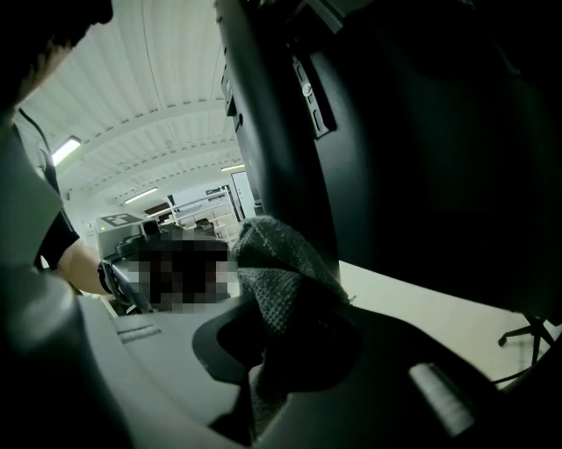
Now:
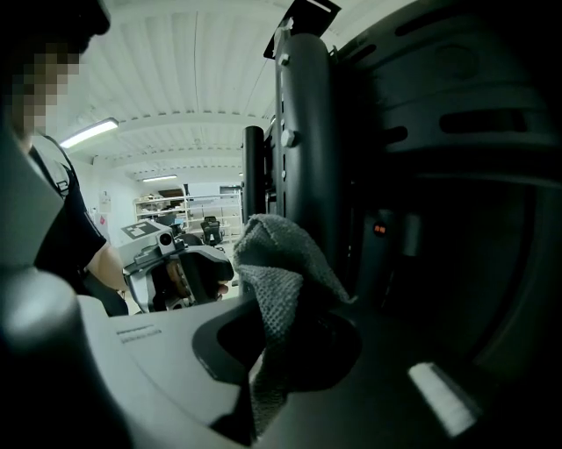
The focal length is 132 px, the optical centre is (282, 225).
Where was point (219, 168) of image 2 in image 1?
[200, 170]
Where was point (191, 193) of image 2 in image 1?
[178, 202]
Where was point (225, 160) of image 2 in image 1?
[203, 159]
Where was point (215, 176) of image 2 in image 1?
[198, 179]
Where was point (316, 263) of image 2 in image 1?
on the gripper
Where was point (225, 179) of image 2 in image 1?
[209, 180]
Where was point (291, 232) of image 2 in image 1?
moved
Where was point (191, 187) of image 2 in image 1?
[176, 197]
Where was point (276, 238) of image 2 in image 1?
moved
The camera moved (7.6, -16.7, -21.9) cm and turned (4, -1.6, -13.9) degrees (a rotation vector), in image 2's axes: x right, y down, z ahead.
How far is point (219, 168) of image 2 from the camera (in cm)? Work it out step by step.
Same point in image 1: (200, 170)
Lens distortion: too large to triangulate
Depth ≈ 446.5 cm
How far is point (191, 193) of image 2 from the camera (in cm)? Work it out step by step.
Same point in image 1: (178, 202)
Lens distortion: too large to triangulate
Depth ≈ 435.0 cm
